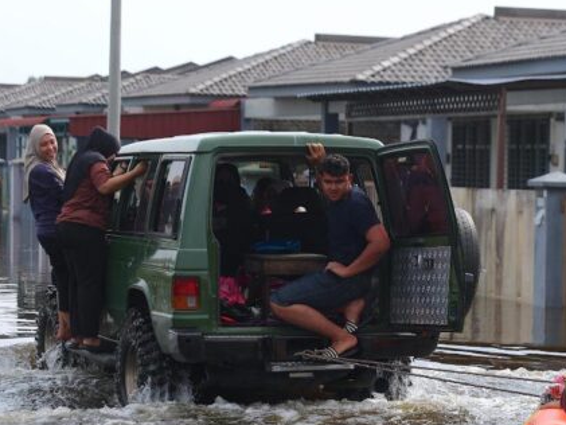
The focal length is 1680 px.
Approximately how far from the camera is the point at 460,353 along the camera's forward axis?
15.8m

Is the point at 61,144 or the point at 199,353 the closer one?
the point at 199,353

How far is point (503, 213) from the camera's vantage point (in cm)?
2159

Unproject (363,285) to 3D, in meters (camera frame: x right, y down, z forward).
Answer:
(0.55, 0.50, 11.53)

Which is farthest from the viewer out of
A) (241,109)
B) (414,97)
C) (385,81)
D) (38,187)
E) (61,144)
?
(61,144)

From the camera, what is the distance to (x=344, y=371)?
11.7 meters

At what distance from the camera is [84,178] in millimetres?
12782

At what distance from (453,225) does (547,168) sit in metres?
22.5

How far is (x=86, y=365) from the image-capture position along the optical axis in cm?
1431

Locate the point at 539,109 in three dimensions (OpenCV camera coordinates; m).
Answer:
(5.06, -2.03, 33.02)

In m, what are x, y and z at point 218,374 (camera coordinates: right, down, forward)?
(-0.44, 1.11, 11.54)

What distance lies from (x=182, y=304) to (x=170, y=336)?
24cm

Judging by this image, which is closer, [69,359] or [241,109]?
[69,359]

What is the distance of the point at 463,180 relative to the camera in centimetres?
3740

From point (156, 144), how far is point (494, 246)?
10340 millimetres

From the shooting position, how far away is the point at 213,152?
11288 millimetres

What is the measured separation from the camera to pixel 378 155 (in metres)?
11.9

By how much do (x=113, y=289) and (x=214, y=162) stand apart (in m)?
1.84

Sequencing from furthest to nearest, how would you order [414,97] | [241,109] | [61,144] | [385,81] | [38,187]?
1. [61,144]
2. [241,109]
3. [385,81]
4. [414,97]
5. [38,187]

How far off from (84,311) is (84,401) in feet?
2.30

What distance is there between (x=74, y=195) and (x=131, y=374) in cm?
168

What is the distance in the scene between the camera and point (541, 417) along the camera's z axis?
9.43 meters

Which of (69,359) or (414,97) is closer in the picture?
(69,359)
